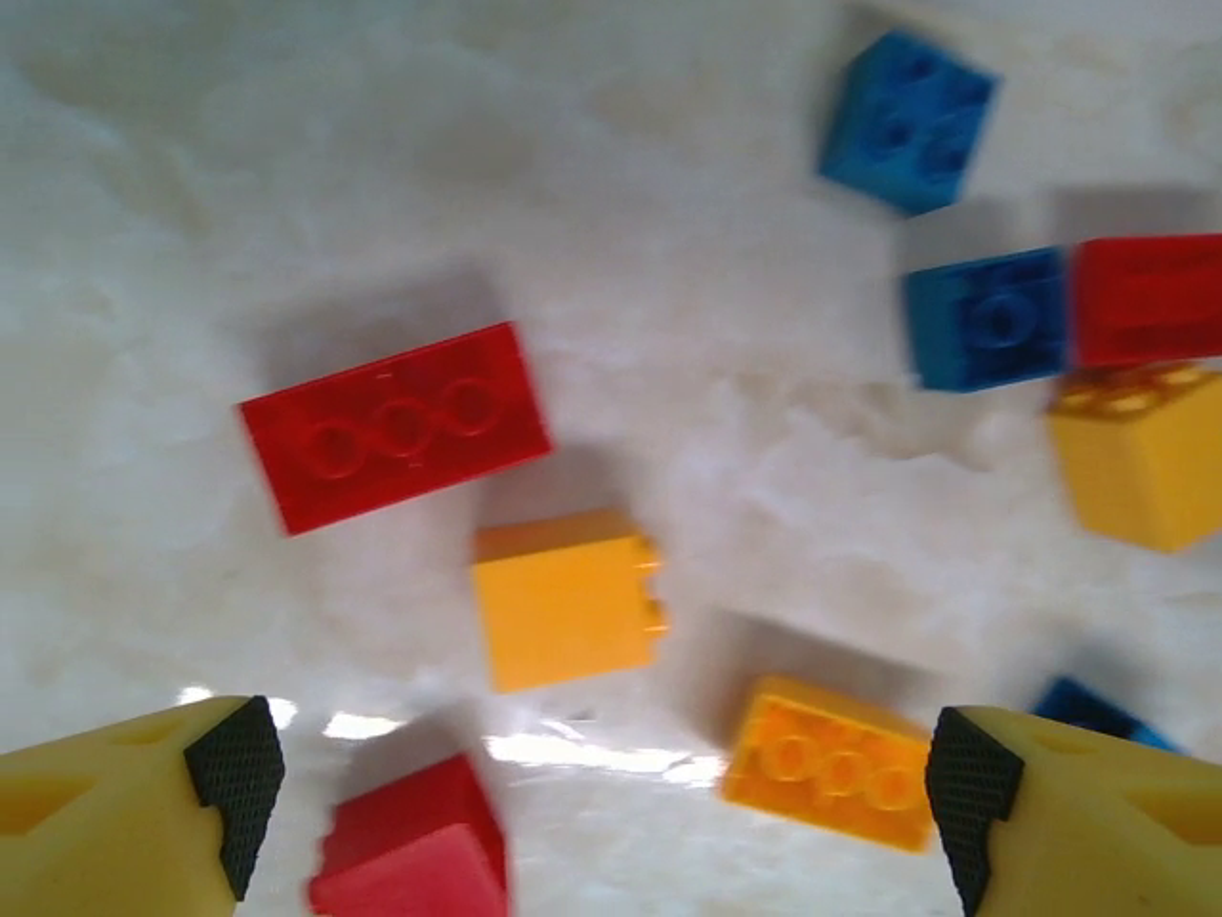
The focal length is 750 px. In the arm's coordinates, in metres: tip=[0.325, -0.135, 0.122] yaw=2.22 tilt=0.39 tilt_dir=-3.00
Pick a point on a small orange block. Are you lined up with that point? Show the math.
Small orange block: pixel (568, 608)
Where the gripper would land: (537, 577)
Error right in the picture ≈ 0.007 m
Error up in the picture ≈ -0.007 m
Picture right, in the arm's axes = (cos(yaw), sin(yaw)) = (cos(2.22), sin(2.22)) = (-0.605, 0.797)
Picture up, in the arm's axes = (-sin(yaw), cos(yaw)) = (-0.797, -0.605)
Move = error right · picture right + error up · picture up = 0.007 · (-0.605, 0.797) + (-0.007) · (-0.797, -0.605) = (0.001, 0.010) m
Goal = tip + move = (0.325, -0.135) + (0.001, 0.010) = (0.326, -0.125) m
Distance to move = √(0.001² + 0.010²) = 0.010 m
Lined up (within 0.02 m)? 0.010 < 0.02, so yes
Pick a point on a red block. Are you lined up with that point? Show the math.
Red block: pixel (405, 843)
Where the gripper would land: (537, 577)
Error right in the picture ≈ -0.031 m
Error up in the picture ≈ -0.063 m
Picture right, in the arm's axes = (cos(yaw), sin(yaw)) = (cos(2.22), sin(2.22)) = (-0.605, 0.797)
Picture up, in the arm's axes = (-sin(yaw), cos(yaw)) = (-0.797, -0.605)
Move = error right · picture right + error up · picture up = -0.031 · (-0.605, 0.797) + (-0.063) · (-0.797, -0.605) = (0.069, 0.013) m
Goal = tip + move = (0.325, -0.135) + (0.069, 0.013) = (0.394, -0.122) m
Distance to move = √(0.069² + 0.013²) = 0.070 m
Lined up (within 0.02 m)? 0.070 ≥ 0.02, so no
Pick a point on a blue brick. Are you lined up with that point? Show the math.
Blue brick: pixel (984, 323)
Where the gripper would land: (537, 577)
Error right in the picture ≈ 0.113 m
Error up in the picture ≈ 0.059 m
Picture right, in the arm's axes = (cos(yaw), sin(yaw)) = (cos(2.22), sin(2.22)) = (-0.605, 0.797)
Picture up, in the arm's axes = (-sin(yaw), cos(yaw)) = (-0.797, -0.605)
Move = error right · picture right + error up · picture up = 0.113 · (-0.605, 0.797) + 0.059 · (-0.797, -0.605) = (-0.115, 0.054) m
Goal = tip + move = (0.325, -0.135) + (-0.115, 0.054) = (0.210, -0.081) m
Distance to move = √((-0.115)² + 0.054²) = 0.127 m
Lined up (within 0.02 m)? 0.127 ≥ 0.02, so no
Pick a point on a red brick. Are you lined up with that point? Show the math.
Red brick: pixel (1146, 298)
Where the gripper would land: (537, 577)
Error right in the picture ≈ 0.159 m
Error up in the picture ≈ 0.067 m
Picture right, in the arm's axes = (cos(yaw), sin(yaw)) = (cos(2.22), sin(2.22)) = (-0.605, 0.797)
Picture up, in the arm's axes = (-sin(yaw), cos(yaw)) = (-0.797, -0.605)
Move = error right · picture right + error up · picture up = 0.159 · (-0.605, 0.797) + 0.067 · (-0.797, -0.605) = (-0.150, 0.086) m
Goal = tip + move = (0.325, -0.135) + (-0.150, 0.086) = (0.175, -0.049) m
Distance to move = √((-0.150)² + 0.086²) = 0.173 m
Lined up (within 0.02 m)? 0.173 ≥ 0.02, so no
